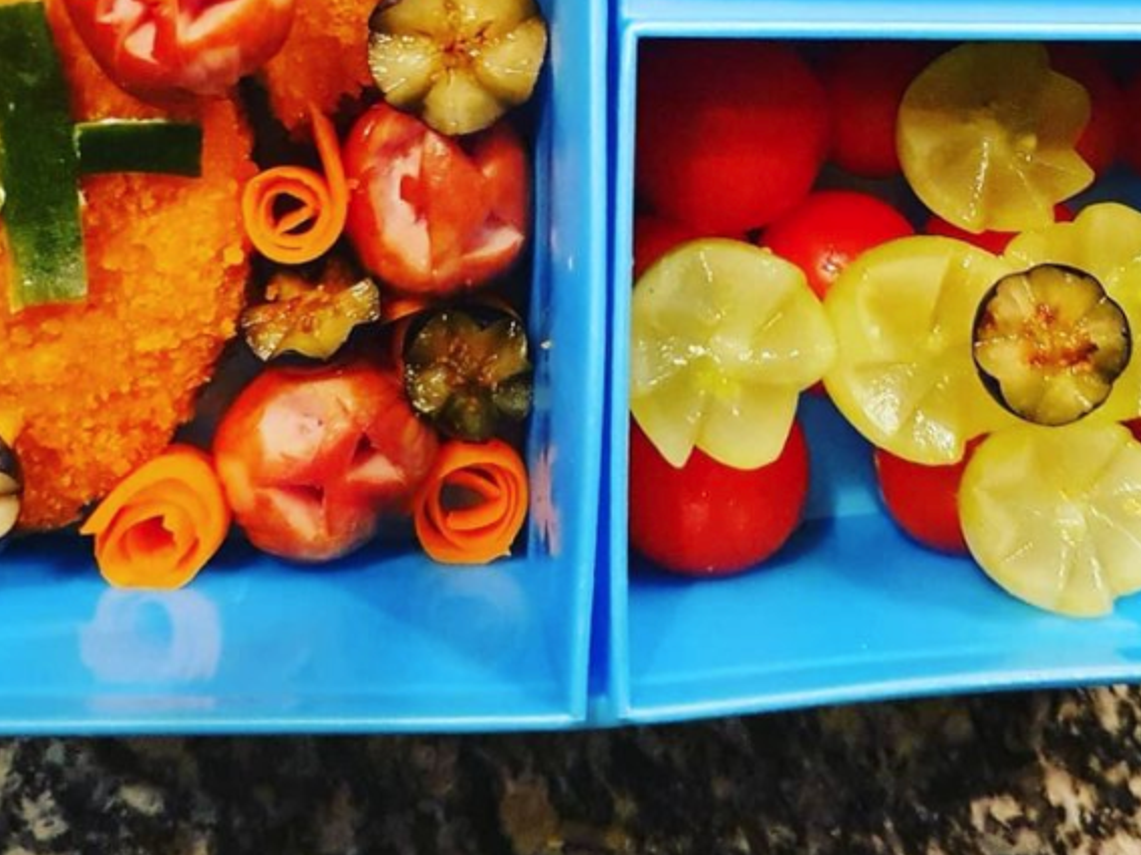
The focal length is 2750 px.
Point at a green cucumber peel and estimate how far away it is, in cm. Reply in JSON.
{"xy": [35, 151], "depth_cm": 27.8}
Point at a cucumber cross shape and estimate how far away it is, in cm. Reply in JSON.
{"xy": [3, 163], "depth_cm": 27.8}
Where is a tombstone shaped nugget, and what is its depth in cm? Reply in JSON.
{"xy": [25, 165], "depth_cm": 27.8}
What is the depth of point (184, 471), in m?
0.283
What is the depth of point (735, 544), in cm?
28.9
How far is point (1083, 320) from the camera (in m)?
0.276
